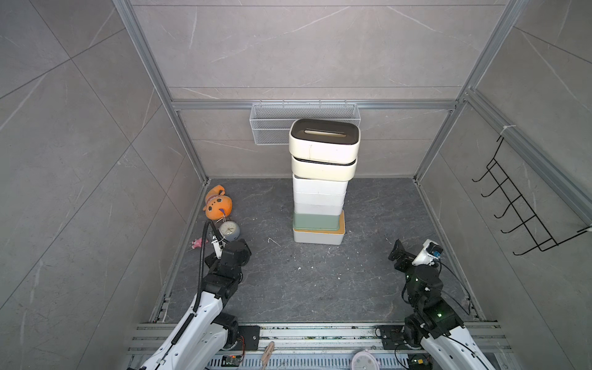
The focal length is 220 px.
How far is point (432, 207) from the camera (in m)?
1.17
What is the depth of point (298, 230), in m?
0.92
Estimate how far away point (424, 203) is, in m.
1.15
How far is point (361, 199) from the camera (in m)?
1.14
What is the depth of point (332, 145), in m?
0.60
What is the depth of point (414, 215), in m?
1.08
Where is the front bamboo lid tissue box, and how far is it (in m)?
(332, 199), 0.775 m
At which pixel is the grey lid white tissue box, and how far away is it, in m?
(300, 185), 0.726 m
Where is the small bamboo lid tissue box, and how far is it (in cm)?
(300, 209), 82.9 cm
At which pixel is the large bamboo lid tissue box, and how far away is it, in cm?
(315, 237), 92.1 cm
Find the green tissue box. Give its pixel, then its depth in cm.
(301, 222), 89.4 cm
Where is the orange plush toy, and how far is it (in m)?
(218, 205), 1.000 m
